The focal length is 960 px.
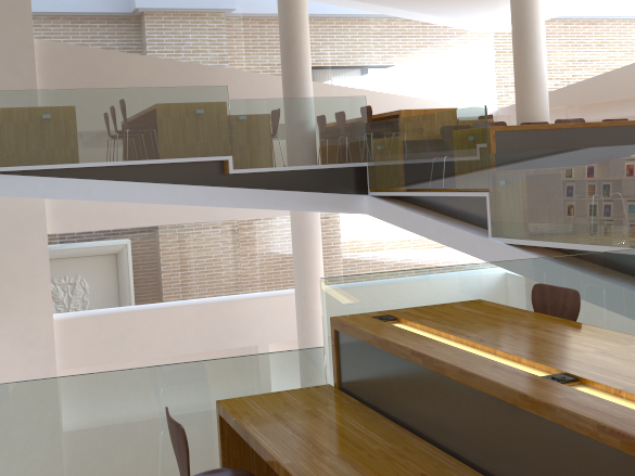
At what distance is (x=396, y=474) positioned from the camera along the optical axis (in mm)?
3068

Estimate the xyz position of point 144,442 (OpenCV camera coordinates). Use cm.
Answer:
(-74, 89, 428)

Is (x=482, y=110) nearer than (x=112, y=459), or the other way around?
(x=112, y=459)

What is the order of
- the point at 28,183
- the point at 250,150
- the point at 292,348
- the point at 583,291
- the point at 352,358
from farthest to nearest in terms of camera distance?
1. the point at 292,348
2. the point at 250,150
3. the point at 28,183
4. the point at 583,291
5. the point at 352,358

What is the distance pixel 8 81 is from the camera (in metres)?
14.0

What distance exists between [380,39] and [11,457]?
1286cm

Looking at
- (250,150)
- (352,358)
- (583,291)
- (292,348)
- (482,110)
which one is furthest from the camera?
(292,348)

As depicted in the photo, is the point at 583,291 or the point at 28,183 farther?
the point at 28,183

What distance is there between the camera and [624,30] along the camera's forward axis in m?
13.1

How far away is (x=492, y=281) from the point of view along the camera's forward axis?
15.2 feet

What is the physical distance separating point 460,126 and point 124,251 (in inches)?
290

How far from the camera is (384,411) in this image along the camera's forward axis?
3.81 metres

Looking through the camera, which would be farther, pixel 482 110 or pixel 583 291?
pixel 482 110

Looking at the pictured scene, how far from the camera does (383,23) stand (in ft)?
52.7

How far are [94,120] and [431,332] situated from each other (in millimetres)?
7038

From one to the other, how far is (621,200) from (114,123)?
5.47 meters

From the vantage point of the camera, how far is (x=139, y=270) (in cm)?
1506

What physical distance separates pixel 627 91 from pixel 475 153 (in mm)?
5094

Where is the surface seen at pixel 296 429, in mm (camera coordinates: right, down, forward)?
(-75, 723, 3681)

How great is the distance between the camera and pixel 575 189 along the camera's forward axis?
7572 mm

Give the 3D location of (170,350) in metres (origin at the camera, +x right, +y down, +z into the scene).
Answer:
(-2.22, 1.72, 15.03)

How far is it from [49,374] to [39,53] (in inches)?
183

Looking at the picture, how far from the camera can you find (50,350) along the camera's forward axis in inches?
566
